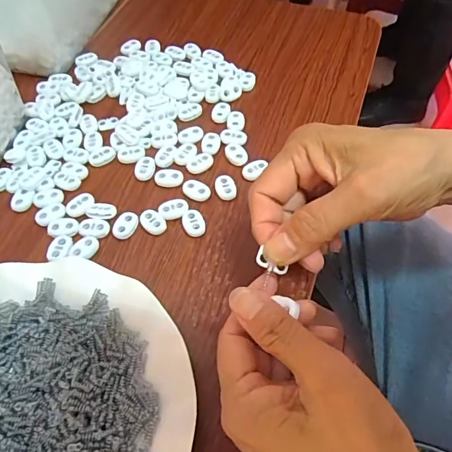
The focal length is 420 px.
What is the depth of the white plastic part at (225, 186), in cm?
32.6
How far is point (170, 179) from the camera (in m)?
0.33
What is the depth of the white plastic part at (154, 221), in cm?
31.1
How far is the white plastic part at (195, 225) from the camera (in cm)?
30.9
